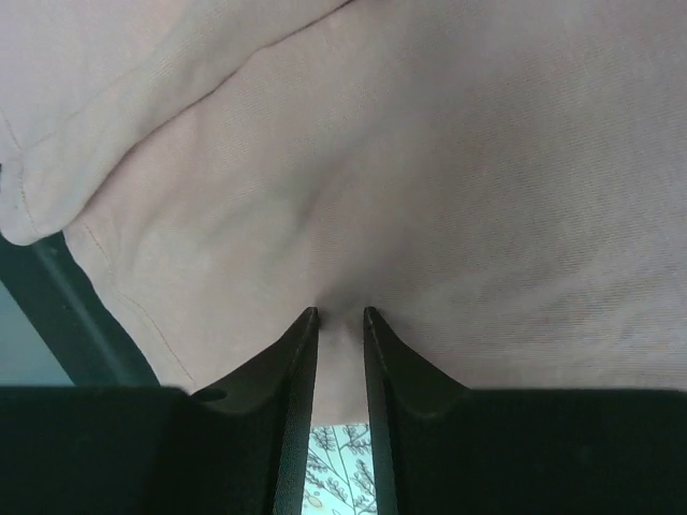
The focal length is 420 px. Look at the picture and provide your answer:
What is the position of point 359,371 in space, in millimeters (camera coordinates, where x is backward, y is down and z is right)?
(-165, 43, 6)

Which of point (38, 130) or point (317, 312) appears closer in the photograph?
point (317, 312)

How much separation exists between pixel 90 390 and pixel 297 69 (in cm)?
10.5

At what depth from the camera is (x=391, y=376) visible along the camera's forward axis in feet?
0.28

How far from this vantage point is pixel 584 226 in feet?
0.34

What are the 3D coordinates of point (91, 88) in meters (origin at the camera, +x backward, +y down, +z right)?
(-0.152, -0.063, -0.092)

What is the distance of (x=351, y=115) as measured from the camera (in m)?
0.12

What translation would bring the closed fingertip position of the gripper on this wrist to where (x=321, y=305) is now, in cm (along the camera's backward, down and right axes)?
(-0.6, -0.3, -0.7)

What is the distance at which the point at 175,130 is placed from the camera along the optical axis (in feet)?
0.48

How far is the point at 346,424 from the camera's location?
18.6cm

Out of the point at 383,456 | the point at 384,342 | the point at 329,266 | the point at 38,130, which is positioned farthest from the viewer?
the point at 38,130

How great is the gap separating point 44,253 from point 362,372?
0.19m

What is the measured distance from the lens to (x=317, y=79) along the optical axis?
11.6 cm

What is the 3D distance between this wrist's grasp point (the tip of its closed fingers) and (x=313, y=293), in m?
0.01

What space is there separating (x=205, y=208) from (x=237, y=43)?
59mm

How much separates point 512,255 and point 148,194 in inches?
5.30

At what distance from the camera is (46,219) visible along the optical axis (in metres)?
0.18

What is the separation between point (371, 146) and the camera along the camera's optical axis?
11.9cm

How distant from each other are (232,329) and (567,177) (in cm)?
13.9

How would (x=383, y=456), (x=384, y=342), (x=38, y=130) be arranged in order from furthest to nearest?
(x=38, y=130)
(x=384, y=342)
(x=383, y=456)

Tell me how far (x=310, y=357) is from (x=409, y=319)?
3.7 centimetres

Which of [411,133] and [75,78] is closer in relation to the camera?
[411,133]

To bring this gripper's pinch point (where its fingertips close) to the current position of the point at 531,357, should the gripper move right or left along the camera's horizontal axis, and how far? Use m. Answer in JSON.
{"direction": "right", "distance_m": 0.059}

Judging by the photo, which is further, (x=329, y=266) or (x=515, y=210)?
(x=329, y=266)

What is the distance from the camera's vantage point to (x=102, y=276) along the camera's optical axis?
19.6cm

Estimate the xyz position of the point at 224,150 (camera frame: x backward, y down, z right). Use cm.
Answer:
(-13.9, -3.7, -3.9)

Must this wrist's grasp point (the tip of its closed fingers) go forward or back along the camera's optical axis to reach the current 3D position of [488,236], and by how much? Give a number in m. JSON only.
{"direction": "back", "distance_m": 0.034}
